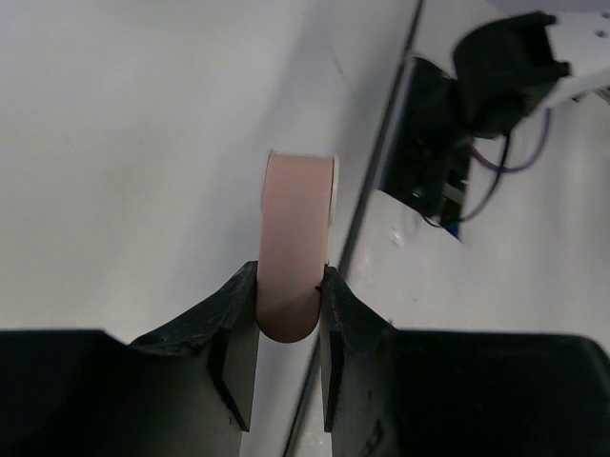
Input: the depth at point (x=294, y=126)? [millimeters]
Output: 367 millimeters, roughly.
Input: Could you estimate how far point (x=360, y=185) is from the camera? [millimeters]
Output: I'd estimate 384 millimeters.
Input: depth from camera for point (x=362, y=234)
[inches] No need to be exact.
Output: Estimated at 14 inches.
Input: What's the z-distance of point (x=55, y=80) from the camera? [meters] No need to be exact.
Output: The depth is 0.28 meters.
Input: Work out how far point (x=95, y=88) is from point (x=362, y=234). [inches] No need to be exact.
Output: Around 10 inches.
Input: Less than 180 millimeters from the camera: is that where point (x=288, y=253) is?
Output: Yep.
